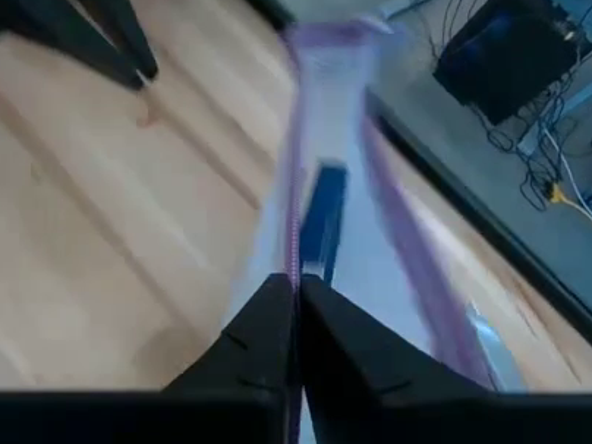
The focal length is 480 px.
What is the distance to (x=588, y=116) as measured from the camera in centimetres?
290.7

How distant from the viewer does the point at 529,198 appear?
233.3 centimetres

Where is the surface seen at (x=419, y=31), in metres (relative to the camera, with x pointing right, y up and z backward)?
(0.667, 1.040, -2.644)

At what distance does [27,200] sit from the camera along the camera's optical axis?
31.5 centimetres

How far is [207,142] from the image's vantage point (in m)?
0.415

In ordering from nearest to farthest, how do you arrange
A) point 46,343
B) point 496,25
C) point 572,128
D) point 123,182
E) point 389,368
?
point 389,368
point 46,343
point 123,182
point 496,25
point 572,128

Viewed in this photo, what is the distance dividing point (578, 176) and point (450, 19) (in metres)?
1.109

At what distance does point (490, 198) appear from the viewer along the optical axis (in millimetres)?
2193

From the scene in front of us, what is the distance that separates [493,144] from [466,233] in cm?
209.3

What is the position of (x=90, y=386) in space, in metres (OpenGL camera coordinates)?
(-0.126, -0.100, -0.280)

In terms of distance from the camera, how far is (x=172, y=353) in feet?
1.027

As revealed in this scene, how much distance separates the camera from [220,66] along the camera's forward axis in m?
0.469

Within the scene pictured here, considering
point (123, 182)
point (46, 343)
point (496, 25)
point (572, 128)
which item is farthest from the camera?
point (572, 128)

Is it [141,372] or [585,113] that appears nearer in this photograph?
[141,372]

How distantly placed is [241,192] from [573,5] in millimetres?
2585

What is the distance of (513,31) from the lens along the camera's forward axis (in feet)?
7.309

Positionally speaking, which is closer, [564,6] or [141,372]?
[141,372]

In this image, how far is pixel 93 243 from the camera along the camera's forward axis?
32.2cm

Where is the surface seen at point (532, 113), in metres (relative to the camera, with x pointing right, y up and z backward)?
(1.230, 0.569, -2.596)

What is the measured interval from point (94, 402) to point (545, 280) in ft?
1.850

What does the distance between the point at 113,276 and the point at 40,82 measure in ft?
0.581

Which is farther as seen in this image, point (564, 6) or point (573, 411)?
point (564, 6)

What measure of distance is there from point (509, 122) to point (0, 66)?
2.636 metres
